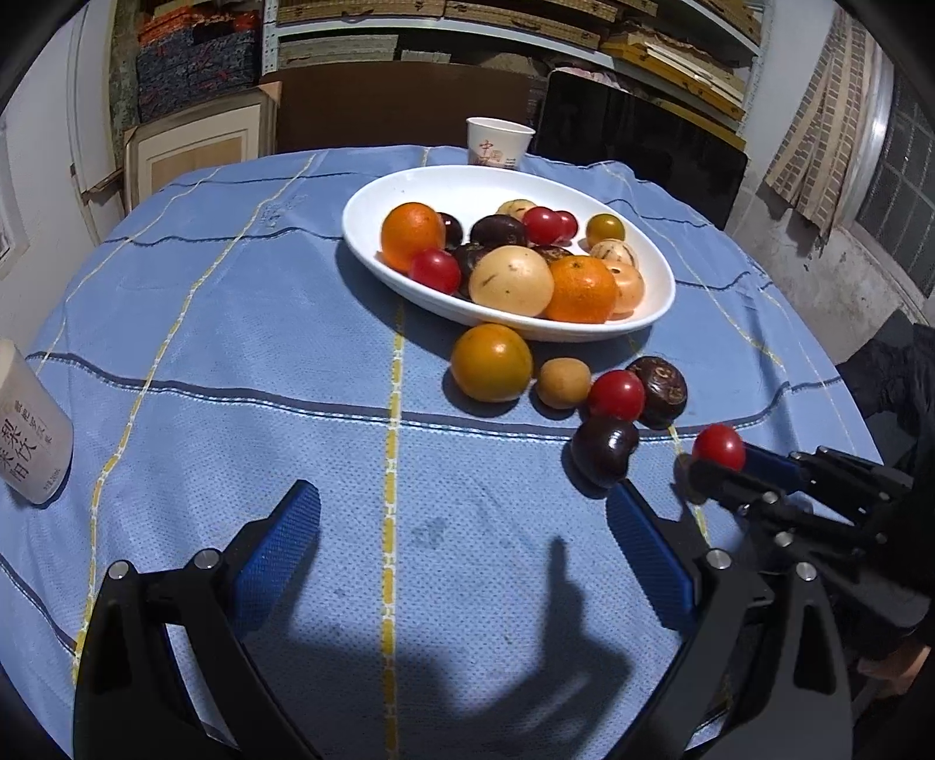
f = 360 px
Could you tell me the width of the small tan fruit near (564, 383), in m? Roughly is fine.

0.03 metres

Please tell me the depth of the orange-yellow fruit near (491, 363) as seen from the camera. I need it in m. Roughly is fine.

0.16 metres

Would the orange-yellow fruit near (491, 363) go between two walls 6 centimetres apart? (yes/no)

yes

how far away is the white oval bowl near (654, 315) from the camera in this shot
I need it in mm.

189 millimetres

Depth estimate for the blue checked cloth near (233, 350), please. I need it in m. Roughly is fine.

0.17 metres

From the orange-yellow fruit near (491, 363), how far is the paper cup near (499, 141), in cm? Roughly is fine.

28 centimetres

